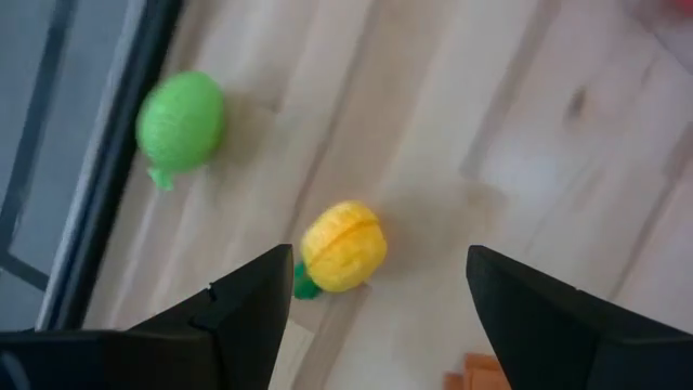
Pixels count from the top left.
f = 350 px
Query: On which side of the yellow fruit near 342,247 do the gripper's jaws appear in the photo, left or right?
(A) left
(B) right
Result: B
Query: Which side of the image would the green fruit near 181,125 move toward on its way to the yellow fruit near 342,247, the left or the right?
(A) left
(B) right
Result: B
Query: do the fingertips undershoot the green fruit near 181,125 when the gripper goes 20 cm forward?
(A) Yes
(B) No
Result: B
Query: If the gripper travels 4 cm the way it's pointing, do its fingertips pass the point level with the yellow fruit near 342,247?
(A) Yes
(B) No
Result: B
